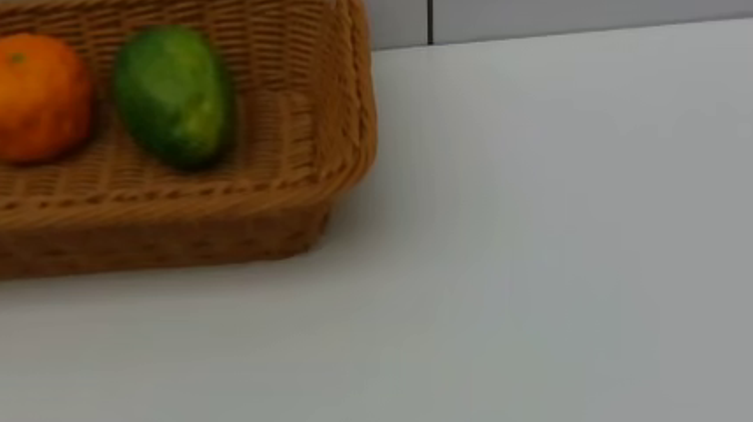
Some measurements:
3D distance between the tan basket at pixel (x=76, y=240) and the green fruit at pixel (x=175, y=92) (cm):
10.6
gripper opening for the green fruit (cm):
6.3
